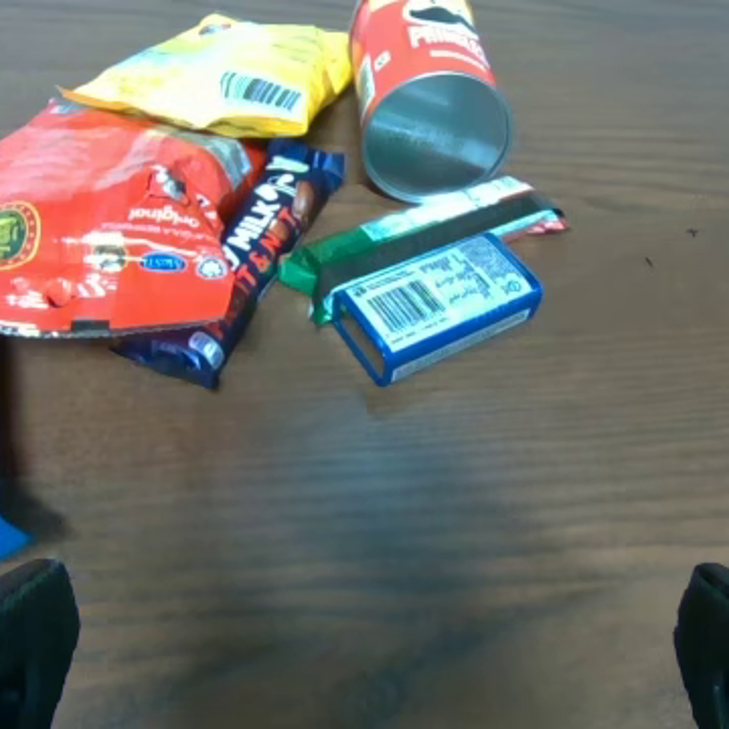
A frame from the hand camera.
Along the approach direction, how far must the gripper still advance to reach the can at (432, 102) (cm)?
22.9 cm.
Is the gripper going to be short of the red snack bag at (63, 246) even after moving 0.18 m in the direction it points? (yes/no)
No.
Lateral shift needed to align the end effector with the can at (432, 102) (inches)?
1.0 in right.
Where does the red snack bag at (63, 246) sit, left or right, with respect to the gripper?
Left.
